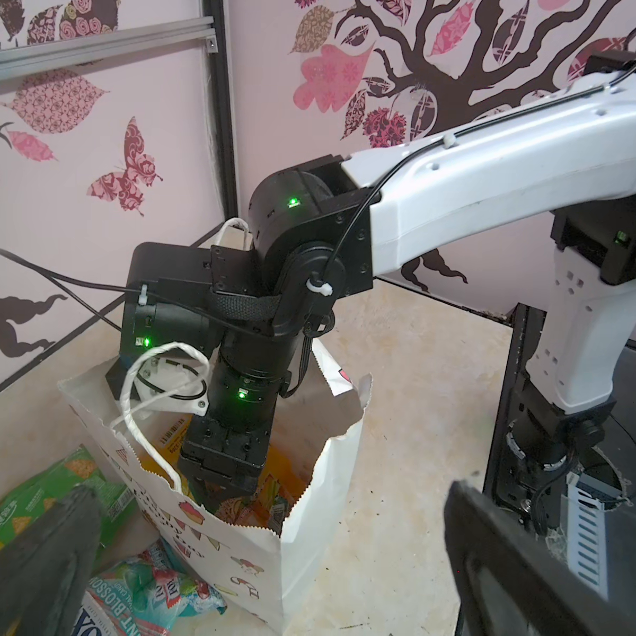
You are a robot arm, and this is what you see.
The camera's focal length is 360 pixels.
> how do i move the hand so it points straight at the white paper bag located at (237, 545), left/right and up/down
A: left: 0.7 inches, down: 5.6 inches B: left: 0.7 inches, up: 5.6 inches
A
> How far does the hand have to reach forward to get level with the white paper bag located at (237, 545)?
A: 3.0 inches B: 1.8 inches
A
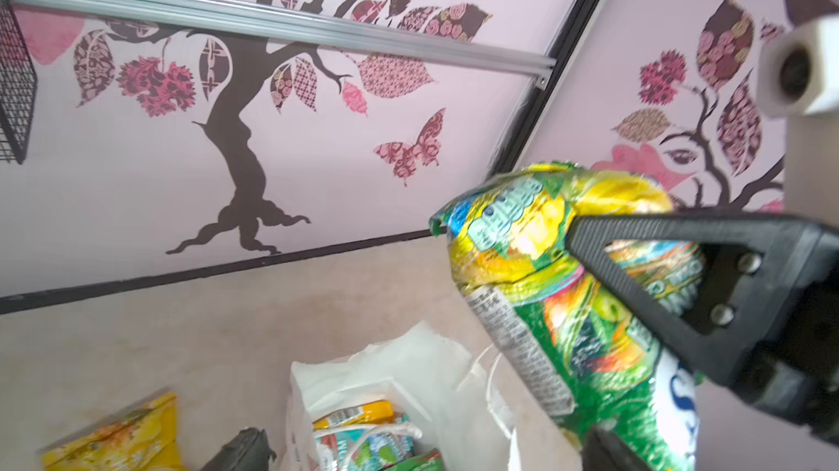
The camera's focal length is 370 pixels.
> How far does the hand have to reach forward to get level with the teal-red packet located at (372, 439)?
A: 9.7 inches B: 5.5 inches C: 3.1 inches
A
